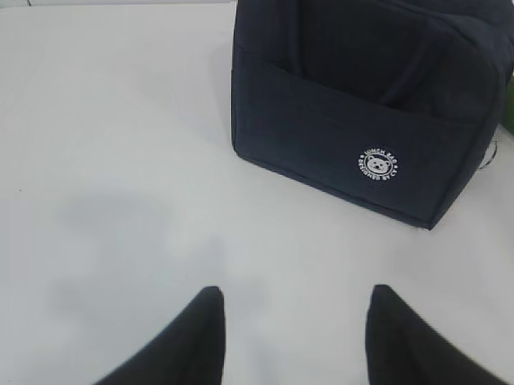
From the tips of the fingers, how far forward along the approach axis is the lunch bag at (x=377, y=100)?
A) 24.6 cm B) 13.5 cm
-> A)
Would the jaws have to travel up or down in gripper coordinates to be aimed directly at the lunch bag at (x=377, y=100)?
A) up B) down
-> A)
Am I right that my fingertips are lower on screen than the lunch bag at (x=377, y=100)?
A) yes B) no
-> A)
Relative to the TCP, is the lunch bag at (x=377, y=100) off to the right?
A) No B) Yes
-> B)
